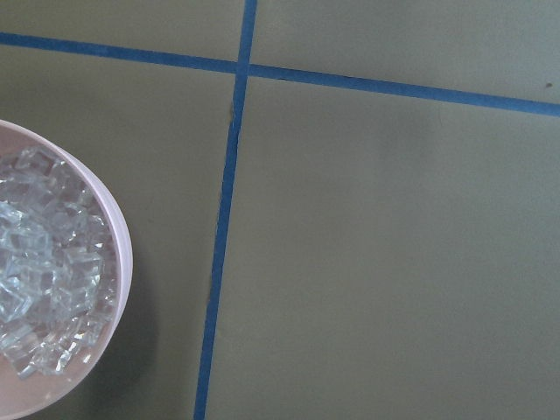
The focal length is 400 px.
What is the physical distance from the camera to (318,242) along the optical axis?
1.160ft

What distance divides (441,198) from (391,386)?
0.173 m

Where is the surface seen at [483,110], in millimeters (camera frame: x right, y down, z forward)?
(173, -84, 346)

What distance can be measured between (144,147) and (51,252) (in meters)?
0.112

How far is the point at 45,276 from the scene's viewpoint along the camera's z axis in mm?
300

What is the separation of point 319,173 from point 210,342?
17.8 centimetres

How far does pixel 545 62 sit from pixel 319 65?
193mm

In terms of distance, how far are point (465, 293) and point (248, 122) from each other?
242 mm

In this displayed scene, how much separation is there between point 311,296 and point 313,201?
8.3cm

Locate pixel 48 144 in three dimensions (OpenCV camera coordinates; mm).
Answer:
(-147, -40, 255)

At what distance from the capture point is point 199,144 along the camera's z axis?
34.9cm

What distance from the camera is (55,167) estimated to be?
29.4cm

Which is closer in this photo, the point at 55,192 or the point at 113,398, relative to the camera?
the point at 55,192

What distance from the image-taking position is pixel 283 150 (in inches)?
13.73

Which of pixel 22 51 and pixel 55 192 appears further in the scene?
pixel 22 51

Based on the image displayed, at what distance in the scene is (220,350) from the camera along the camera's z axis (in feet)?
1.178

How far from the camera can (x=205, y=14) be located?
342 millimetres

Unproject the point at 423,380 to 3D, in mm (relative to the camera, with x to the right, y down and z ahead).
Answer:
(127, 153, 360)

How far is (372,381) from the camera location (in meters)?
0.360

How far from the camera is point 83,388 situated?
0.361 metres

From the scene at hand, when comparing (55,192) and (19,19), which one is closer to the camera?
(55,192)
